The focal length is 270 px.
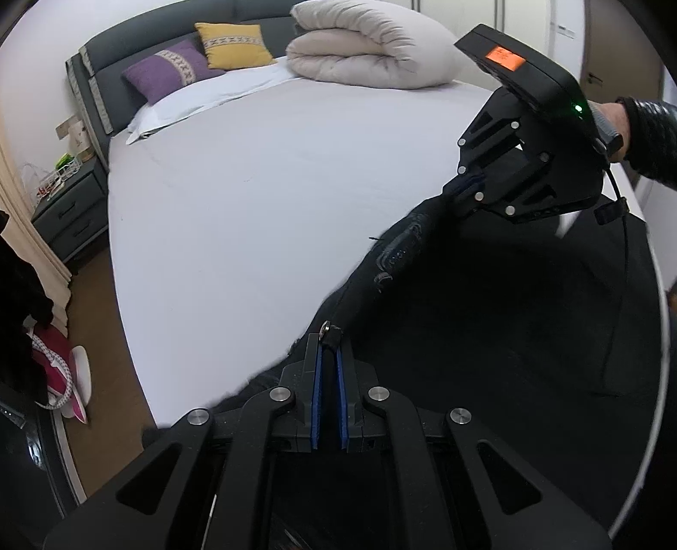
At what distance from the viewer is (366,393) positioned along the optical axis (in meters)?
0.079

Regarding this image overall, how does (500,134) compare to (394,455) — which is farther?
(500,134)

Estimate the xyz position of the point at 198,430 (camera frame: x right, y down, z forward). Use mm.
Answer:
(-39, 44, 59)

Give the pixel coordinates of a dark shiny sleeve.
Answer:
[655,138]

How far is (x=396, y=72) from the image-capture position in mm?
865

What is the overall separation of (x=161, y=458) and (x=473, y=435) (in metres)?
0.086

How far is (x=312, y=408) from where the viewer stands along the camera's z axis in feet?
0.247

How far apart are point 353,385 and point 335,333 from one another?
0.110ft

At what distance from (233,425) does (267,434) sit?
0.014 metres

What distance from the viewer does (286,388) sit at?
8.0 centimetres

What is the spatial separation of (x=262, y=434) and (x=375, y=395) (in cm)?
3.7

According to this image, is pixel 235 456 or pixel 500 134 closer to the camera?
pixel 235 456

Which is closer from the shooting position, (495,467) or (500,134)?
(495,467)

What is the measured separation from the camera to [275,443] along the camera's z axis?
0.214 feet

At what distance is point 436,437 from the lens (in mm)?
65

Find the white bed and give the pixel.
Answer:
(259, 190)

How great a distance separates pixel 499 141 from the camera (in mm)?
155

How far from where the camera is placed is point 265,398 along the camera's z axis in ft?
0.246

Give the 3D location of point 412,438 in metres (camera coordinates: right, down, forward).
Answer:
(0.020, 0.043, 0.059)
